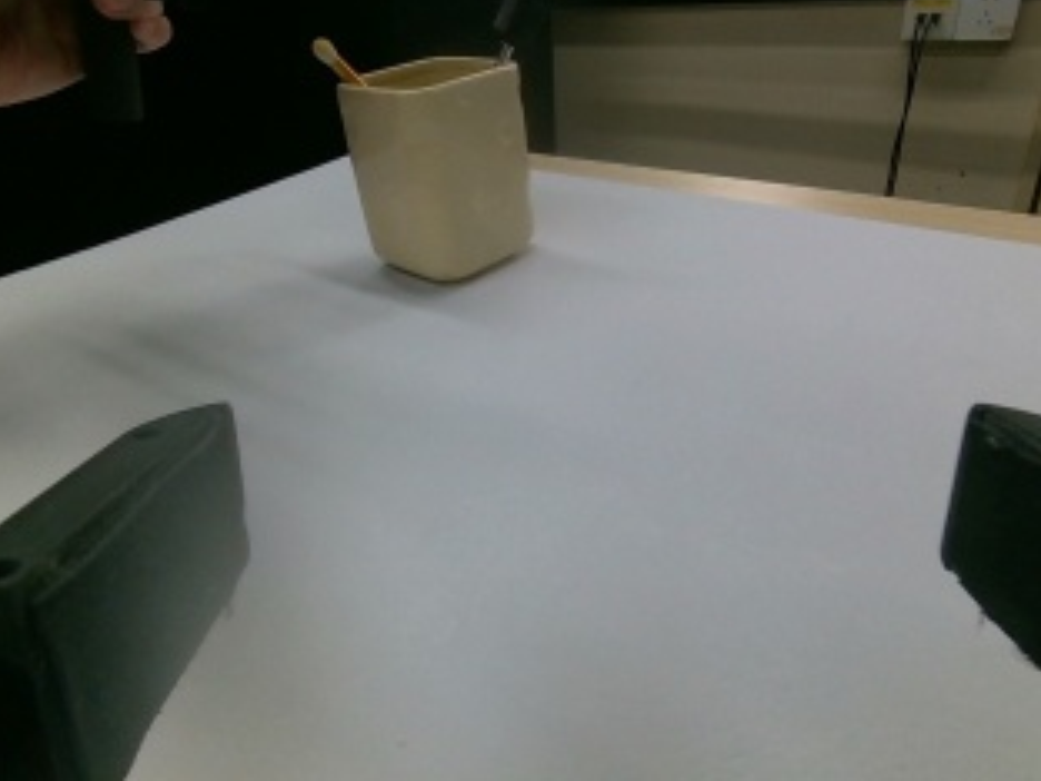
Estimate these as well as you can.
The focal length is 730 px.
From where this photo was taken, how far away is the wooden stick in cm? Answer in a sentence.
It's roughly 40cm from the lens.

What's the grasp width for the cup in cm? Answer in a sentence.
It measures about 10cm.

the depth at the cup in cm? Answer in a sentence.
The camera is 38cm from the cup.

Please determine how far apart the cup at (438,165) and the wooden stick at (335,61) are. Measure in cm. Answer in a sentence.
I get 9cm.

